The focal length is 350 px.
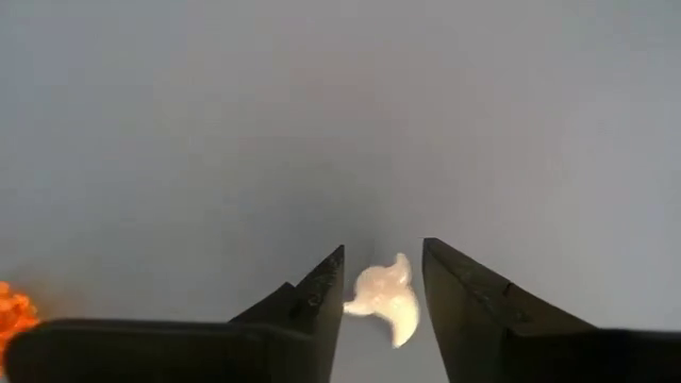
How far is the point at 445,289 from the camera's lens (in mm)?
83

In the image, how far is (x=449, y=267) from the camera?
8.2cm

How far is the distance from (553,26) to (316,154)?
115 mm

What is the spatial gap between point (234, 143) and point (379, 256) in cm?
6.4

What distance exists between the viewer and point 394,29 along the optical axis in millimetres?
124

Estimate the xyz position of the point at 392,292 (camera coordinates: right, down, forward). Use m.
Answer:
(0.017, 0.033, 0.117)

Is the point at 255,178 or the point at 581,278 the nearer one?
the point at 255,178

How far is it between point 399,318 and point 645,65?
161 millimetres

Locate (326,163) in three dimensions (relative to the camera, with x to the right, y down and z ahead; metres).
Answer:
(-0.006, -0.011, 0.119)

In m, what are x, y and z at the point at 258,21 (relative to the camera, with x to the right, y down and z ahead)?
(-0.028, -0.057, 0.112)

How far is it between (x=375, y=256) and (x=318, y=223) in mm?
24

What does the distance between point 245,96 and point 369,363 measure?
104mm

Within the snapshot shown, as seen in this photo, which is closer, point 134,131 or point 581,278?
point 134,131

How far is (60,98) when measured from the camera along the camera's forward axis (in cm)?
9.9

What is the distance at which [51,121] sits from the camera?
0.099 m

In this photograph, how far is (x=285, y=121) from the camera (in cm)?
11.6

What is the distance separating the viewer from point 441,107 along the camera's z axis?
13.0 cm

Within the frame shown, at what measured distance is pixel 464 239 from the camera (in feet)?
0.441

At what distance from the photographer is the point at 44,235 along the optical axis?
9.9cm
